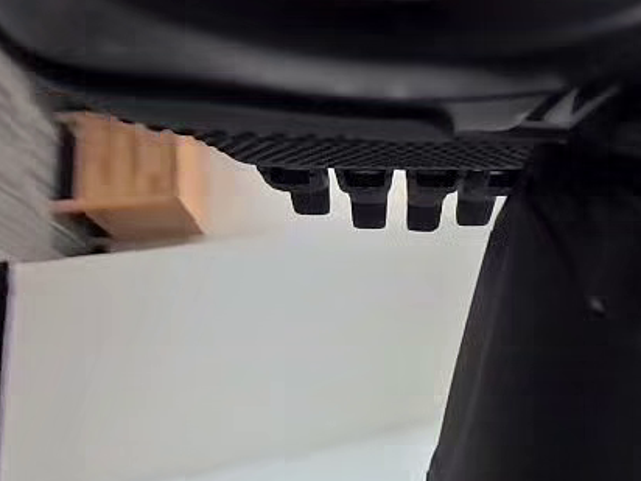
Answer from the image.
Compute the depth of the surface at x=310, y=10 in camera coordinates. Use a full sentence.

From the lens, the surface at x=310, y=10 is about 4.9 cm away.

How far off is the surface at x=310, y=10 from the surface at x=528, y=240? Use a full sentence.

Measured in 3D, the distance from the surface at x=528, y=240 to the surface at x=310, y=10 is 3.8 cm.

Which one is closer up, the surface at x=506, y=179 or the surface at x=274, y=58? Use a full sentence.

Comparing how far the surface at x=506, y=179 and the surface at x=274, y=58 are from the camera, the nearer is the surface at x=274, y=58.

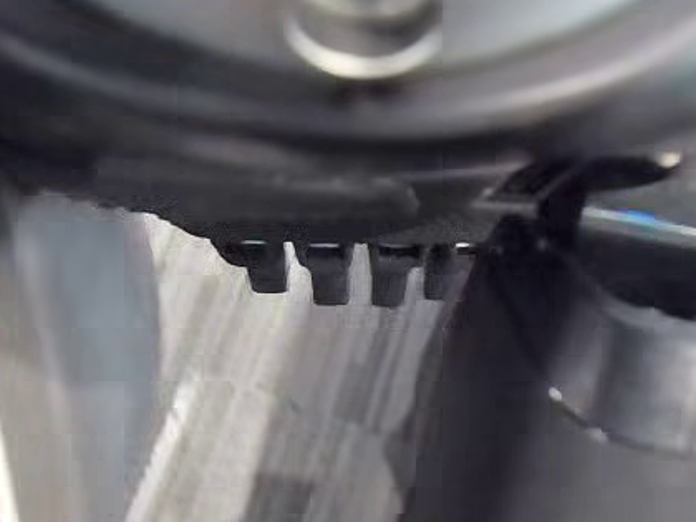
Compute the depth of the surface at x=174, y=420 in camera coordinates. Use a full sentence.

From the lens, the surface at x=174, y=420 is about 54.3 cm away.

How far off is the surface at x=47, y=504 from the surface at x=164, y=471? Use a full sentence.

Measured in 3D, the distance from the surface at x=164, y=471 to the surface at x=47, y=504 is 49.6 cm.

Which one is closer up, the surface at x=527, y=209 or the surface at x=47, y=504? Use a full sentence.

Comparing how far the surface at x=527, y=209 and the surface at x=47, y=504 are from the camera, the nearer is the surface at x=527, y=209.

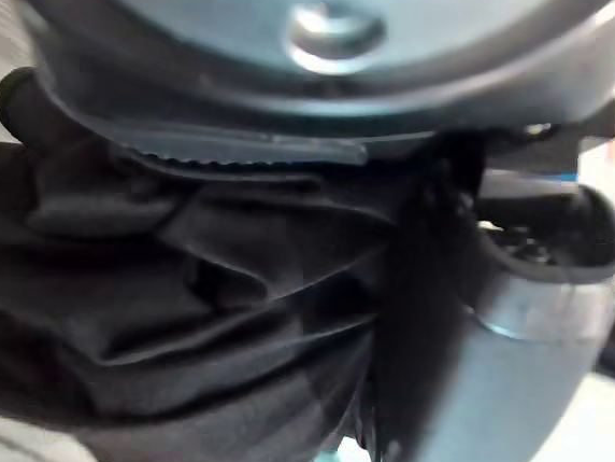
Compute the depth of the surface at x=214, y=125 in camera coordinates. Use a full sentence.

From the lens, the surface at x=214, y=125 is about 5.8 cm away.

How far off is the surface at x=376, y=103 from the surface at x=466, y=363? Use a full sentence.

Measured in 3D, the distance from the surface at x=466, y=363 to the surface at x=376, y=103 is 4.3 cm.

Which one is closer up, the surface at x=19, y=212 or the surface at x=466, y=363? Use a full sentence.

Comparing how far the surface at x=19, y=212 and the surface at x=466, y=363 are from the camera, the nearer is the surface at x=466, y=363.

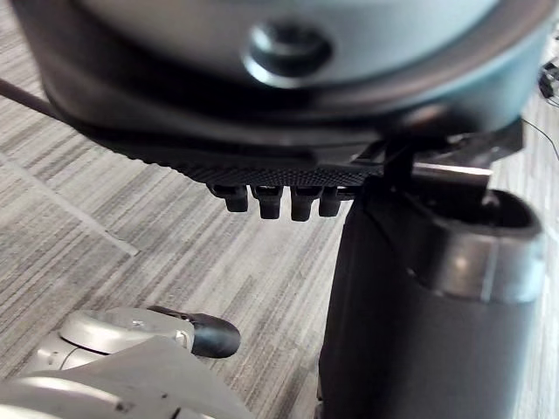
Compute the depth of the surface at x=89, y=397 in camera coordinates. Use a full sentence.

From the lens, the surface at x=89, y=397 is about 9.8 cm away.

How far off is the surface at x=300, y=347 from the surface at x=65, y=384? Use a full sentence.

Measured in 3D, the distance from the surface at x=65, y=384 to the surface at x=300, y=347 is 55.9 cm.

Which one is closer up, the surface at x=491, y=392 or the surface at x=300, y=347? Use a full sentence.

Comparing how far the surface at x=491, y=392 and the surface at x=300, y=347 are from the camera, the nearer is the surface at x=491, y=392.

